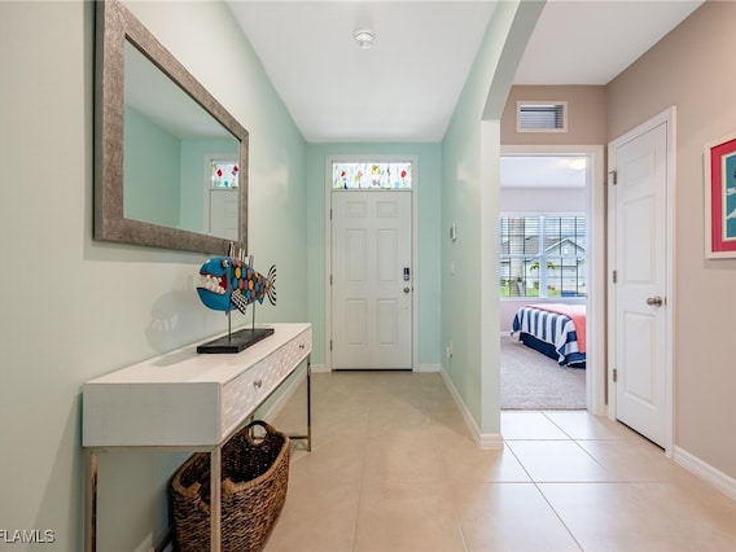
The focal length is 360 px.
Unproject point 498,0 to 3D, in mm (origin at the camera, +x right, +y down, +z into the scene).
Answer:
(686, -1442, 1868)

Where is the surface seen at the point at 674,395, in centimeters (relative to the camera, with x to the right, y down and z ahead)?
(179, 70, 204)

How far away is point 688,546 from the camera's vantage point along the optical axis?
138 cm

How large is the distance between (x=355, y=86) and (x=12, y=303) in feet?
8.40

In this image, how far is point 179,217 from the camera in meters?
1.48

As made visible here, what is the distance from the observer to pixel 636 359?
2.38 meters

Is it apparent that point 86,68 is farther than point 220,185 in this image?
No

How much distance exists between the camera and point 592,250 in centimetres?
270

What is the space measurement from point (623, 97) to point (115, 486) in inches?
138

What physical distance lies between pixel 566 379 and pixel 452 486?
2.48 metres

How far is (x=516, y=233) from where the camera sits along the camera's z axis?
6.60 meters

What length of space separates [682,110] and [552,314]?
3024 mm

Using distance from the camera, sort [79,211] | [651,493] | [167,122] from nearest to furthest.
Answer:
[79,211]
[167,122]
[651,493]

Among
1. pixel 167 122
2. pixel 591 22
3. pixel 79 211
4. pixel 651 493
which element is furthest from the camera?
pixel 591 22

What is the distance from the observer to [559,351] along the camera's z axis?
166 inches

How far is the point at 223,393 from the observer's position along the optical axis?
1043 millimetres

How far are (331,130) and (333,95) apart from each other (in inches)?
27.9

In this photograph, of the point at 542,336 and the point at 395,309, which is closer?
the point at 395,309

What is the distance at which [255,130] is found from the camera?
7.83ft

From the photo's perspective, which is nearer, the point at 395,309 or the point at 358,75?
the point at 358,75

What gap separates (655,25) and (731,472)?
2.43 m

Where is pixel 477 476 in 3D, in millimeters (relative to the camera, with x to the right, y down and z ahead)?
(582, 1057, 1886)

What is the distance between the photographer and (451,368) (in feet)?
10.8
